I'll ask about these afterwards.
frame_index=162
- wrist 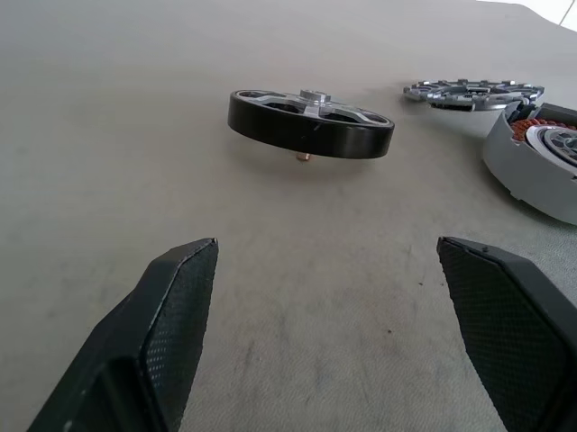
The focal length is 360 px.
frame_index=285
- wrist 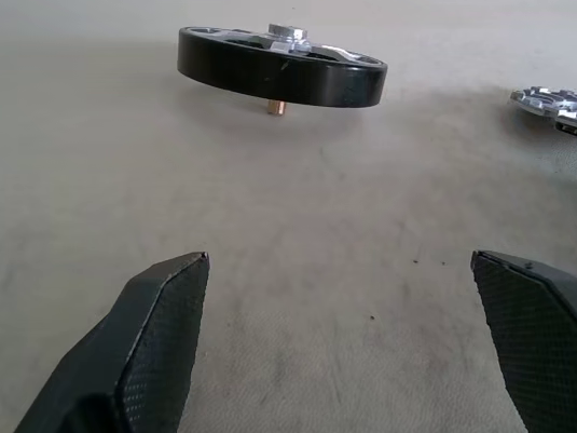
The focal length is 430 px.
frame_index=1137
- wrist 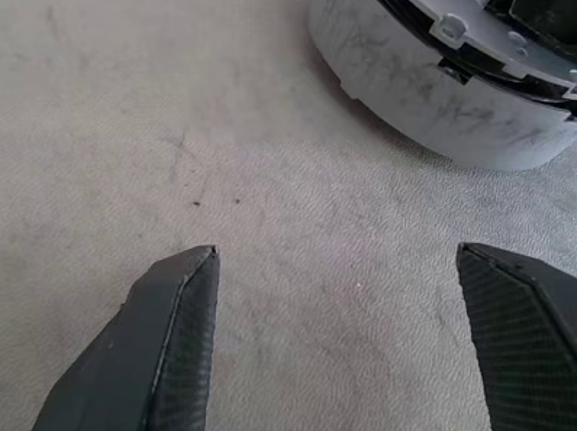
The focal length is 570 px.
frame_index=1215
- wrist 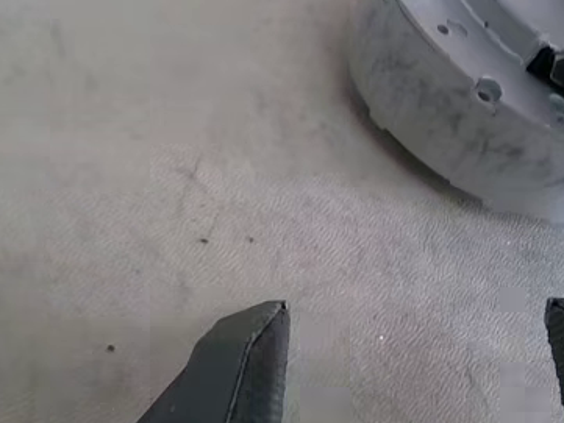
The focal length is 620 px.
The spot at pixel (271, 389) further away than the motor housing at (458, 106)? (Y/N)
N.
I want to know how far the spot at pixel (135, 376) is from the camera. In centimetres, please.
The depth is 9.0 centimetres.
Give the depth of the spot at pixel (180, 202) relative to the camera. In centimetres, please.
Roughly 11.8 centimetres.
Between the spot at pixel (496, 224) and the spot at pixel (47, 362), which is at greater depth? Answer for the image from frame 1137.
The spot at pixel (496, 224), it's more distant.
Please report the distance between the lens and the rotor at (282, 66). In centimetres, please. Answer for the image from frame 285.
Its depth is about 13.7 centimetres.
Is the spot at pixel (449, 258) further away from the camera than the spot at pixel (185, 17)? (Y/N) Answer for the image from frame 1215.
N.
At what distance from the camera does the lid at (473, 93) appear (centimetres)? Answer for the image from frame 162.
Depth: 25.0 centimetres.
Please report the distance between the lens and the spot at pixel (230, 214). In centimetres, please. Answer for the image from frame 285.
It's about 13.3 centimetres away.
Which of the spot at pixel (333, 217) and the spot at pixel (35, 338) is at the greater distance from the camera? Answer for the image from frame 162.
The spot at pixel (333, 217), it's more distant.
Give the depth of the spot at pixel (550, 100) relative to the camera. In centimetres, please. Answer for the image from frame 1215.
Depth: 12.9 centimetres.
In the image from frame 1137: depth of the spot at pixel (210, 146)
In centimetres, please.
Looks like 12.4 centimetres.
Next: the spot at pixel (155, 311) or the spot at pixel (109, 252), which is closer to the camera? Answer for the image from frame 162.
That's the spot at pixel (155, 311).
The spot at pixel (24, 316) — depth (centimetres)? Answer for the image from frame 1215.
9.5 centimetres, roughly.
